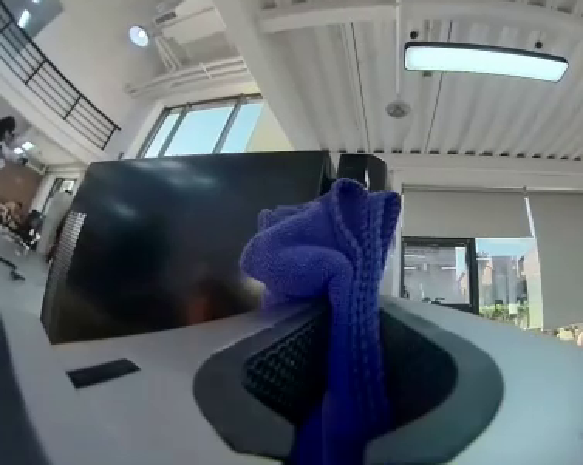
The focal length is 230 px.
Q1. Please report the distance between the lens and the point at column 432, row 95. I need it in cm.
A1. 164.2 cm.

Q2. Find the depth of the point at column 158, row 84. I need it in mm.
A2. 5343 mm.

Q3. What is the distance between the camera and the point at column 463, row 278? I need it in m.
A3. 2.306 m.

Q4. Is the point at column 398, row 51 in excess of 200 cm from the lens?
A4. No.

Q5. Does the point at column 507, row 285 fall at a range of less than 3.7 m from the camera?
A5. Yes.

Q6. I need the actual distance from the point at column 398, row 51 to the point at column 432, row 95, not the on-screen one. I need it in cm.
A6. 76.2 cm.

